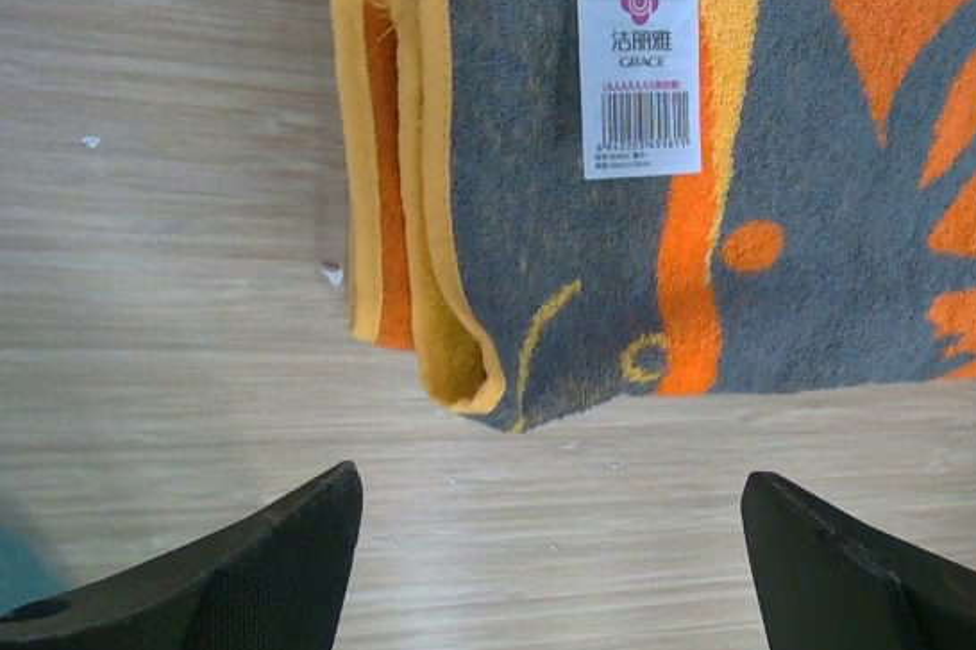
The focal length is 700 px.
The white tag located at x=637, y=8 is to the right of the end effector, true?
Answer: yep
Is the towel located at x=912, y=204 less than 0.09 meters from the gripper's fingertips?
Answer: nope
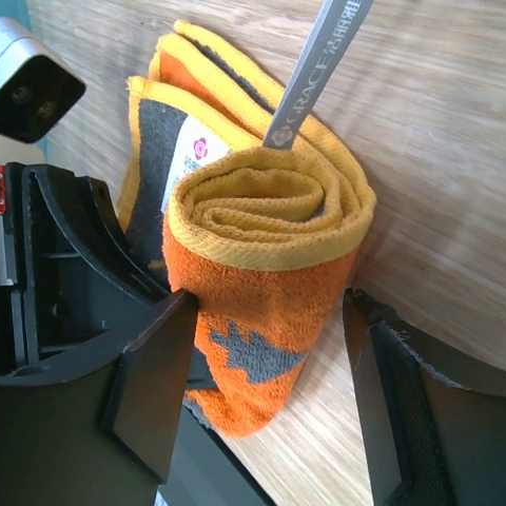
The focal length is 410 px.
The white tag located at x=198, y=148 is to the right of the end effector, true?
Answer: nope
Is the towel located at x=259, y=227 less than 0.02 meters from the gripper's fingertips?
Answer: nope
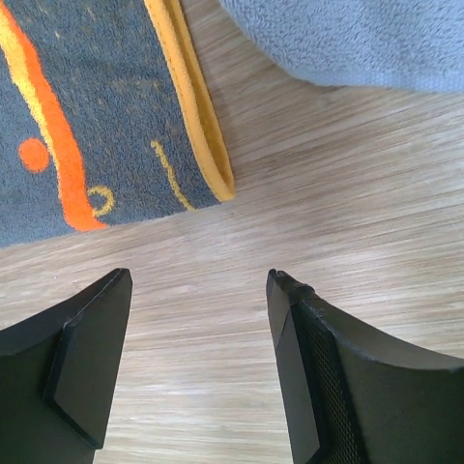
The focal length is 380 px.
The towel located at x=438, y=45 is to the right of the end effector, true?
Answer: yep
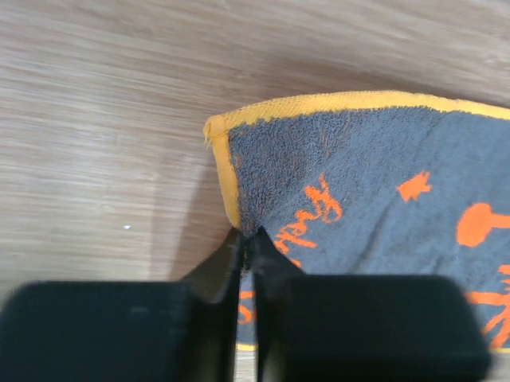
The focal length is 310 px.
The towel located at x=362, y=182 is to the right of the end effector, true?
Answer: yep
